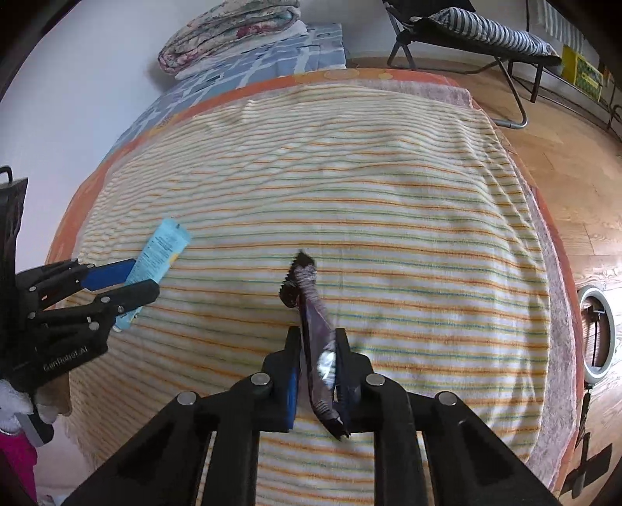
**Question:** Tell me the distance between the camera and the striped blanket at pixel column 388, row 194.
**Answer:** About 16.0 cm

**Question:** Now determine: the surface at column 478, row 193 or the dark candy wrapper at pixel column 315, row 338, which is farther from the camera?
**Answer:** The surface at column 478, row 193

**Question:** Is it the case that the surface at column 378, row 464 lies farther from the camera than the surface at column 225, row 325? (Y/N)
**Answer:** N

**Question:** What's the depth to the surface at column 201, row 334?
**Answer:** About 14.6 cm

